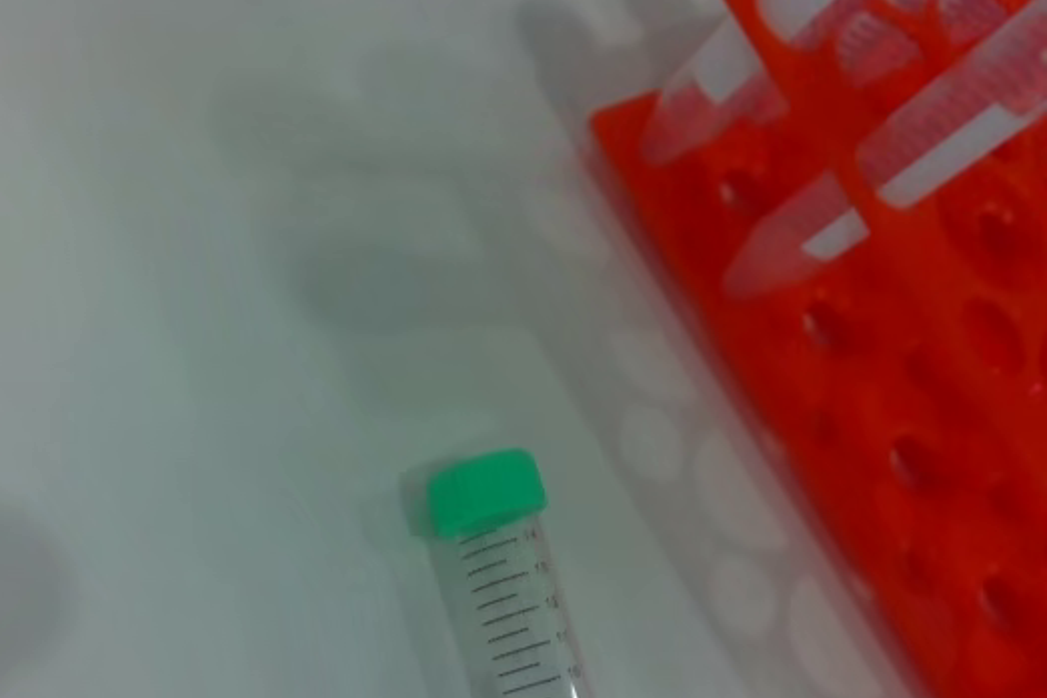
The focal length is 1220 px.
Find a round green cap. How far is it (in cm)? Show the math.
Position in the image: (487, 495)
Edge pixels: (430, 511), (540, 474)
Span in the image = sqrt((540 - 430)^2 + (511 - 474)^2) = 116 px
True span ≈ 2.0 cm
Distance from the camera = focal length * true span / span in the image = 1220 * 2.0 / 116 = 21.0 cm
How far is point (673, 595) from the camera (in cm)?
23.6
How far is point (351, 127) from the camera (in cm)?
24.3
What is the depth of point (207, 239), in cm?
21.9
